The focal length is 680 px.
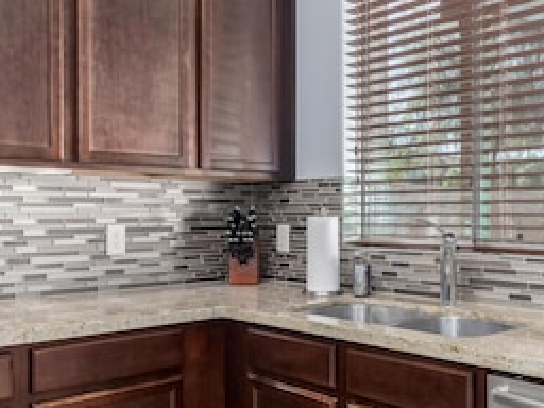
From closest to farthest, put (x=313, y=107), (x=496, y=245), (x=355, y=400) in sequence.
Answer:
(x=355, y=400)
(x=496, y=245)
(x=313, y=107)

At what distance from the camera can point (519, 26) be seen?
2.22 metres

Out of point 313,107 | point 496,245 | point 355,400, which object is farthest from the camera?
point 313,107

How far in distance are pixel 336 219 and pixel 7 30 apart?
1.32 metres

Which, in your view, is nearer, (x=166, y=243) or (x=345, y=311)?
(x=345, y=311)

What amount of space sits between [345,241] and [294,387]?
0.85 metres

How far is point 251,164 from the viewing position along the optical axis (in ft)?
9.44

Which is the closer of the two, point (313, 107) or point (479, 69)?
point (479, 69)

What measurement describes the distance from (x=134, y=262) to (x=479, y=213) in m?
1.42

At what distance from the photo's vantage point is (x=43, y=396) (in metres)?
2.00

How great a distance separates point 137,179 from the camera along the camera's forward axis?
114 inches

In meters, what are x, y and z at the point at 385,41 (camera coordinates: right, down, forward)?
(0.46, -0.64, 2.69)

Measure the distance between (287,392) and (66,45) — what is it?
53.5 inches

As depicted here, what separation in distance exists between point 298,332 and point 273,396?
0.86 feet

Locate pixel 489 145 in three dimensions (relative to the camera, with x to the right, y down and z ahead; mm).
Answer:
(759, -202, 2319)

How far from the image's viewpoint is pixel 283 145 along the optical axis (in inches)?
118

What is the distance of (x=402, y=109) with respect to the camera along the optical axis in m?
2.63

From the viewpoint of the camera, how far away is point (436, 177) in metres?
2.50

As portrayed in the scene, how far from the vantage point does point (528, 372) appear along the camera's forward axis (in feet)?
4.90

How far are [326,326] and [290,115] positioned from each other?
1.28 meters

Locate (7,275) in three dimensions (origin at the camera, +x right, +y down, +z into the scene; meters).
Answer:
(-0.95, 0.26, 2.55)

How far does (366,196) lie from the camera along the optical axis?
9.13 feet

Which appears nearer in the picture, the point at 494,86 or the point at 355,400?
the point at 355,400
